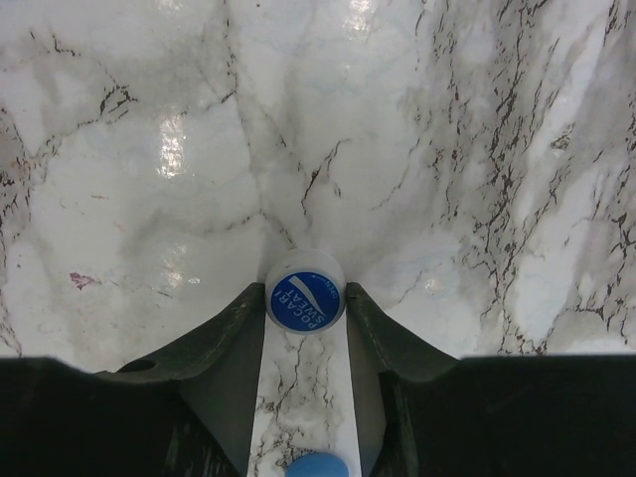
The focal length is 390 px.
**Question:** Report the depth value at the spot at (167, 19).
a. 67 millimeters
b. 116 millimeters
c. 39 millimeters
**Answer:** b. 116 millimeters

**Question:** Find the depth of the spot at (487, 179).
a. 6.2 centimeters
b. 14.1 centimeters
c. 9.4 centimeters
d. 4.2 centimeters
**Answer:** b. 14.1 centimeters

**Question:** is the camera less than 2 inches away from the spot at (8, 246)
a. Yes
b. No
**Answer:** b. No

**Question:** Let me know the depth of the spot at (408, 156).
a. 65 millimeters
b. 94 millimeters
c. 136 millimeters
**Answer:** c. 136 millimeters

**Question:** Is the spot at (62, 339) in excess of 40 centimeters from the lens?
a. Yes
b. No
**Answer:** b. No

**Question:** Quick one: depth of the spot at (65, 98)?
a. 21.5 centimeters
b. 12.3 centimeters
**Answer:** b. 12.3 centimeters

